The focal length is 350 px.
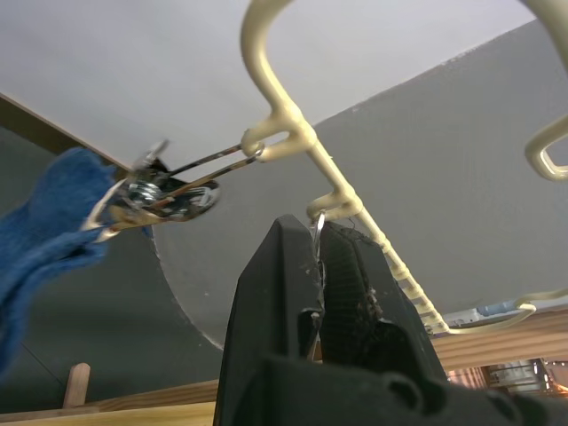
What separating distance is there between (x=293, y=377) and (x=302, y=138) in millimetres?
69

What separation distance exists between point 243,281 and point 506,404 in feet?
0.173

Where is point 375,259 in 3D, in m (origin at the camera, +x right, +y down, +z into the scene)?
(0.020, 0.010, 0.077)

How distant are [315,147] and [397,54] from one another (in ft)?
2.368

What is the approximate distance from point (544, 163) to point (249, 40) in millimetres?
130

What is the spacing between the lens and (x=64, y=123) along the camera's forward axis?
0.781 metres

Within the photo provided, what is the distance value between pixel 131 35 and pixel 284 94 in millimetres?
638

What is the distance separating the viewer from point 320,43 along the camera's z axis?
67.4 cm

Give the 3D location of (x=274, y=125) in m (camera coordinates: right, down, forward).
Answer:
(-0.003, -0.026, 0.100)

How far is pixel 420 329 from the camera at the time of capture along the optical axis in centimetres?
6.6

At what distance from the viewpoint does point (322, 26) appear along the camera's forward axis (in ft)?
2.113

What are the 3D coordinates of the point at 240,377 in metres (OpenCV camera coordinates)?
(-0.008, 0.030, 0.064)

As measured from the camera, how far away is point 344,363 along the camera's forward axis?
0.224 feet

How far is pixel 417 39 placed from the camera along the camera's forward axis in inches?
27.03

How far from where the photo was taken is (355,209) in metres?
0.114

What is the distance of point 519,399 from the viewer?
56 millimetres

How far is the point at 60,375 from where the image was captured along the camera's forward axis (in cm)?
70.8
